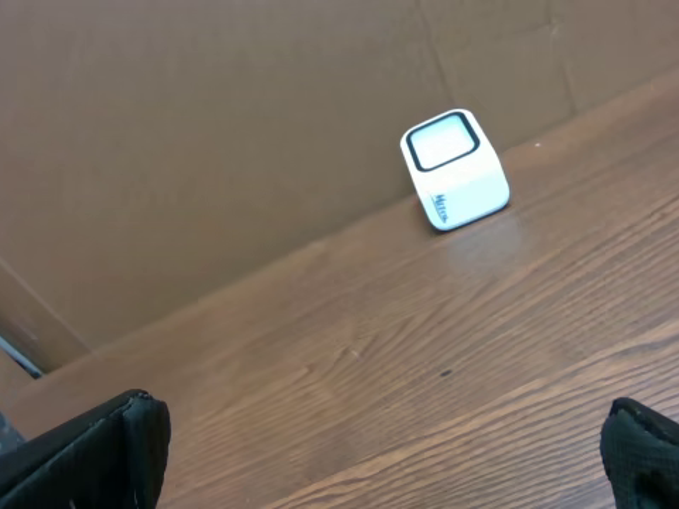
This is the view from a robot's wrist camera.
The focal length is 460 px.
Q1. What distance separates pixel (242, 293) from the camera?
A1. Around 61.9 cm

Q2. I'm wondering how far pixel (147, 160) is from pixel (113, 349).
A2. Around 26.9 cm

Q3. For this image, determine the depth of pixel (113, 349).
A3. Around 66.9 cm

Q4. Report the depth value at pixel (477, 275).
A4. Around 40.5 cm

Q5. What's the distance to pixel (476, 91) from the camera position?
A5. Around 57.3 cm

